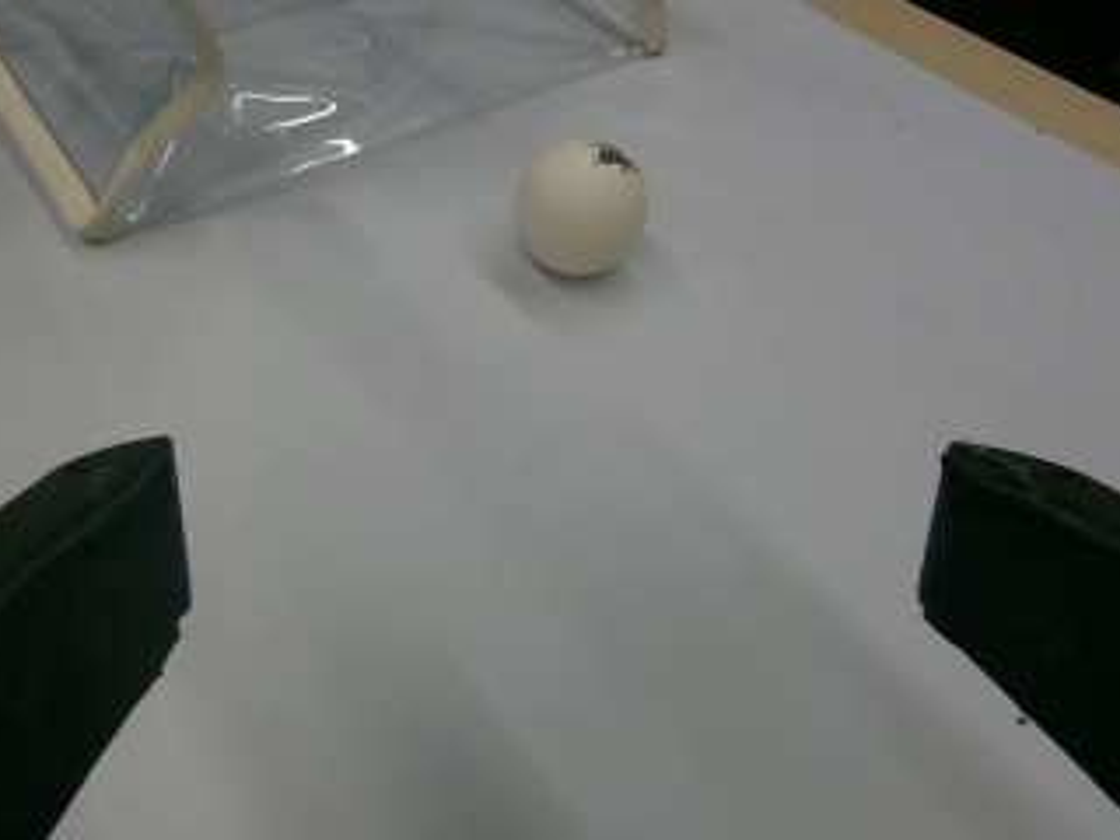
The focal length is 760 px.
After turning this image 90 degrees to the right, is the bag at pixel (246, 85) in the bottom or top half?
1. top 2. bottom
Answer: 1
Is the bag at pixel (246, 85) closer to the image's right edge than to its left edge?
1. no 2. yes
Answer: 1
